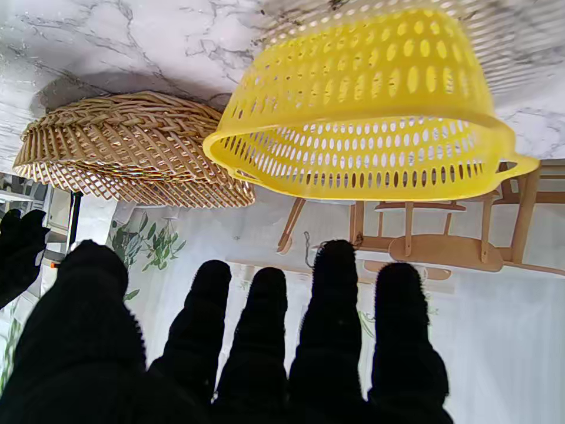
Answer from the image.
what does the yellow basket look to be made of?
It looks like plastic.
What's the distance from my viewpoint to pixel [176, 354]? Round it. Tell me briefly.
The distance from the camera to pixel [176, 354] is 11 centimeters.
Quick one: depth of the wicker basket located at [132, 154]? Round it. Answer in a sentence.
The distance from the camera to the wicker basket located at [132, 154] comes out to 25 centimeters.
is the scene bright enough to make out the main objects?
Yes, it's brightly lit and the main objects are easy to see.
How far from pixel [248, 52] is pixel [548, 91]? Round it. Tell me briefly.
The distance from pixel [548, 91] to pixel [248, 52] is 20 centimeters.
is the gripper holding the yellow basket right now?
No, the fingers aren't gripping it.
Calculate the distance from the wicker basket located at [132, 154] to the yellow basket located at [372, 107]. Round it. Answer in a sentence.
The distance of the wicker basket located at [132, 154] from the yellow basket located at [372, 107] is about 19 centimeters.
